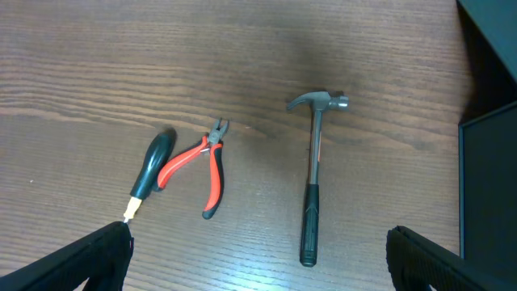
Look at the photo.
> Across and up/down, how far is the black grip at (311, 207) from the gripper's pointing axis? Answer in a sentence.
The gripper should go 53 mm right and 104 mm down.
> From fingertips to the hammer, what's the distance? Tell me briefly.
Something like 222 mm.
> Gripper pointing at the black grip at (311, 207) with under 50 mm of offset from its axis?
No
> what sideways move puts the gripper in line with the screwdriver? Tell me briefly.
Maybe 111 mm left.
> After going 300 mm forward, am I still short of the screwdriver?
No
